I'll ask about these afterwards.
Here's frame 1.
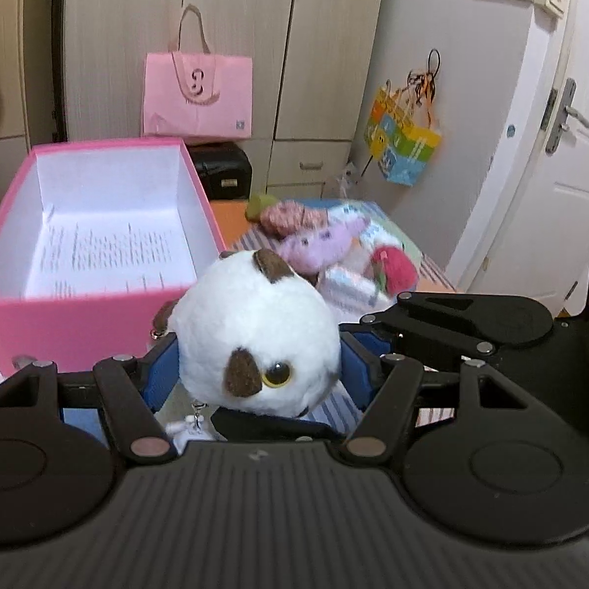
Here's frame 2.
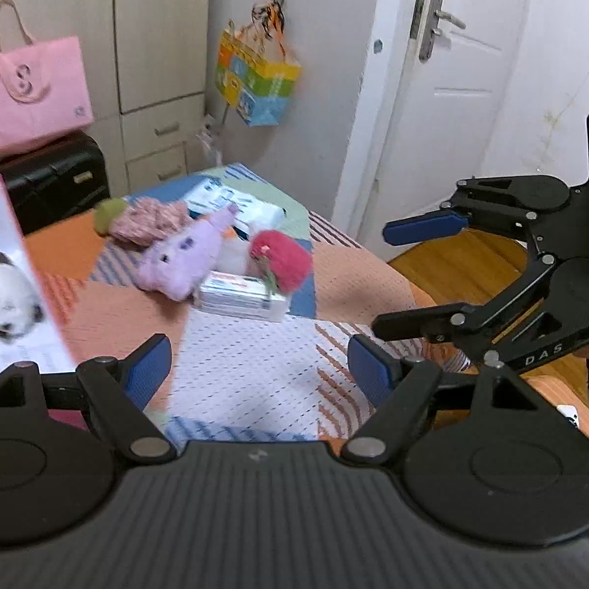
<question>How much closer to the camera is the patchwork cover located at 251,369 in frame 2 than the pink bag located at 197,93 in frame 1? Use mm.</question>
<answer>671 millimetres.</answer>
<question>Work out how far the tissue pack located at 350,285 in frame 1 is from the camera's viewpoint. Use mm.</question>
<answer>393 millimetres.</answer>
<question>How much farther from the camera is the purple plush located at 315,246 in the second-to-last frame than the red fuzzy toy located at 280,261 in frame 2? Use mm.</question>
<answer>79 millimetres.</answer>
